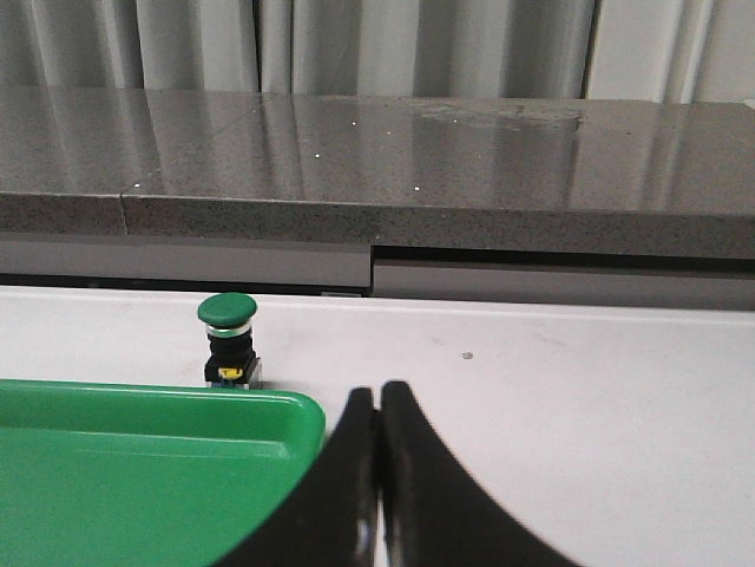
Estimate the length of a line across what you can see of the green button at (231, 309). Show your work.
Real span ~ 3.7 cm
Edges: (198, 314), (256, 306)
Span in pixels = sqrt((256 - 198)**2 + (314 - 306)**2) = 59 px
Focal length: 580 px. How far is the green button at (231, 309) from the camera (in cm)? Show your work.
Depth = focal length * real span / span in pixels = 580 * 3.7 / 59 = 36.4 cm
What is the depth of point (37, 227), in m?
0.536
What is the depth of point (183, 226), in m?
0.528
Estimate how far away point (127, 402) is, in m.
0.379
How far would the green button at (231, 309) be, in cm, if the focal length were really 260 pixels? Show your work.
Depth = focal length * real span / span in pixels = 260 * 3.7 / 59 = 16.3 cm
